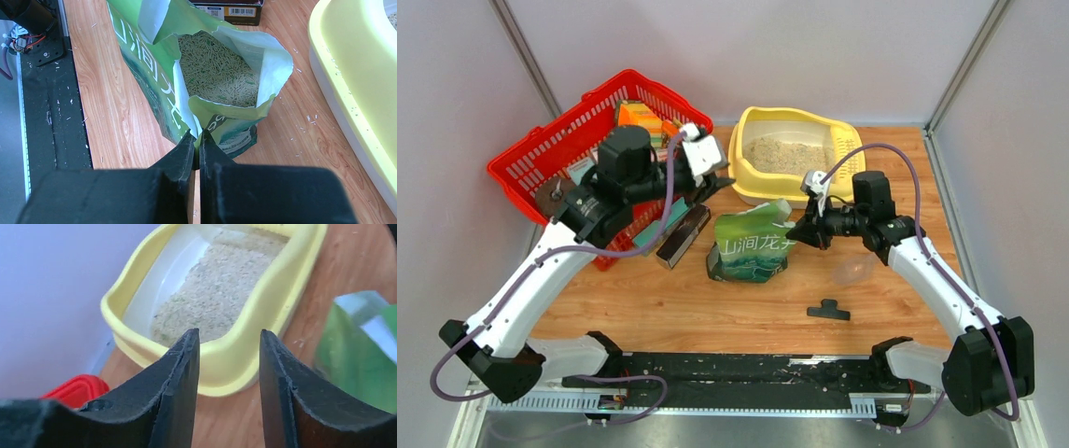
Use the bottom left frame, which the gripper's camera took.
lateral delta fingertips to the litter box seen at column 289, row 288
(A) right by 8.1 centimeters
(B) left by 8.1 centimeters
(A)

What's the distance from my viewpoint to the litter box seen at column 289, row 288?
(A) 23.5 centimeters
(B) 50.5 centimeters
(B)

